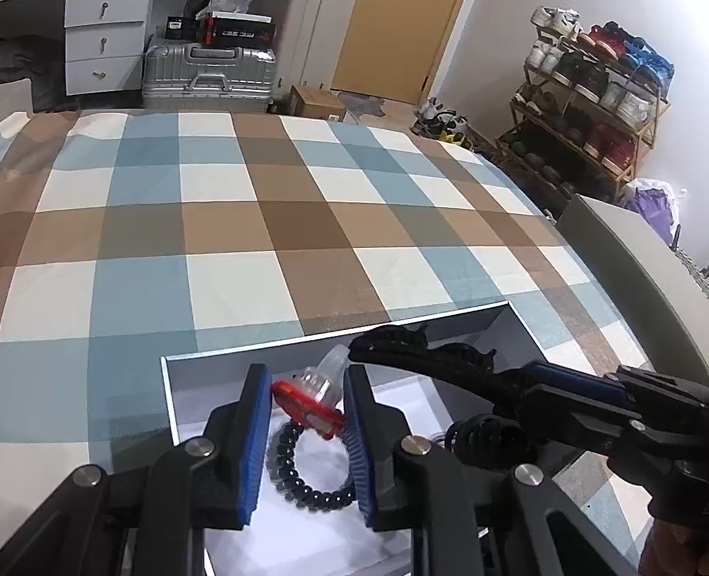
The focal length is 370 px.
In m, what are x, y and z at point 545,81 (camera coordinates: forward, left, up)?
(1.345, -0.898, 0.915)

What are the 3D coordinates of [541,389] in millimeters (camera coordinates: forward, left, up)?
(118, -67, -35)

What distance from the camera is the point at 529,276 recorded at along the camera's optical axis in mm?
355

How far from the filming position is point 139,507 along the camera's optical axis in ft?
0.189

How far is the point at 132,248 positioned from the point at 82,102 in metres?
1.473

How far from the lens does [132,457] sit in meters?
0.136

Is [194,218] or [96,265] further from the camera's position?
[194,218]

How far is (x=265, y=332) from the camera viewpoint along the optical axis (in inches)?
8.32

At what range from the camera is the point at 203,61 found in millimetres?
1010

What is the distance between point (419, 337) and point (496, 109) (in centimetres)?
215.8

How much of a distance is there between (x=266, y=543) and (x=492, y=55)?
2.374 metres

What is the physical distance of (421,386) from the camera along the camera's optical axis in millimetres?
219

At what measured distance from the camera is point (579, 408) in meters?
0.112

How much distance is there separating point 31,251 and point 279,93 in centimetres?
144.9

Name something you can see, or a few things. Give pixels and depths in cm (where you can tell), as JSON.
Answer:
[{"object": "red clip", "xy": [307, 409], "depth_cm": 11.4}, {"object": "dresser", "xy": [85, 16], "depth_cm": 81.8}, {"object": "shallow white box", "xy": [184, 404], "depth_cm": 13.9}, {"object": "black bead bracelet", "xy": [305, 488]}, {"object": "shoe rack", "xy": [592, 112], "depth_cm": 120.2}]

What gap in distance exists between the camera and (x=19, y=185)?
21.6cm

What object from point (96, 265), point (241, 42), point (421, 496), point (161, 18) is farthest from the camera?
point (161, 18)

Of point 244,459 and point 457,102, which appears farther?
point 457,102
